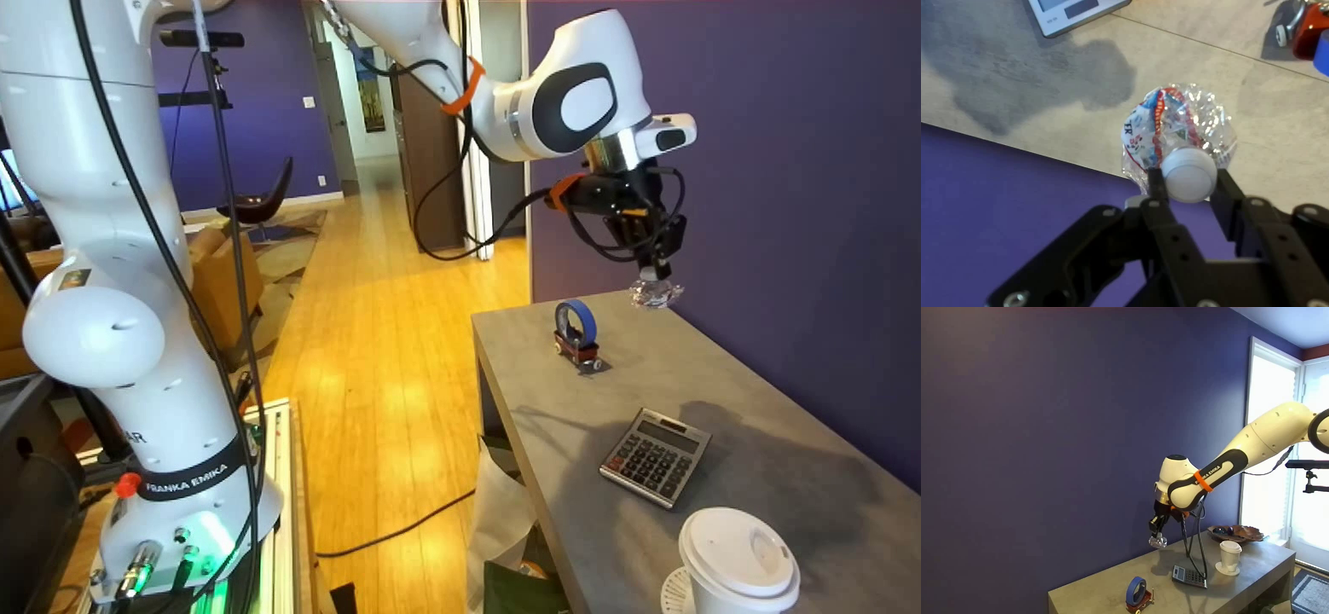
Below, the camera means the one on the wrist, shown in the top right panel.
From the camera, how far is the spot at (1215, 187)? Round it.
The spot at (1215, 187) sits about 6 inches away.
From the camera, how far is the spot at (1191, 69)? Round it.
The spot at (1191, 69) sits about 14 inches away.
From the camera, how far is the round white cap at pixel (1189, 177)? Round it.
The round white cap at pixel (1189, 177) sits about 6 inches away.
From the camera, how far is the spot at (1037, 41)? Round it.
The spot at (1037, 41) sits about 15 inches away.
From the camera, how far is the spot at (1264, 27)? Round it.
The spot at (1264, 27) sits about 13 inches away.
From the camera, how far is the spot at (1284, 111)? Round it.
The spot at (1284, 111) sits about 15 inches away.
